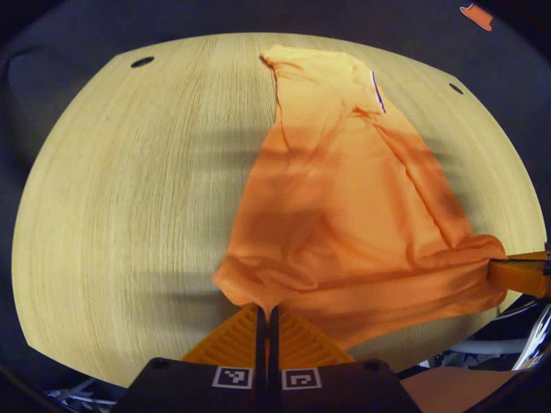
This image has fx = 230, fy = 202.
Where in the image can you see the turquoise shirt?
I don't see a turquoise shirt.
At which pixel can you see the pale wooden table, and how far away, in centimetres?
(127,196), 21.4 cm
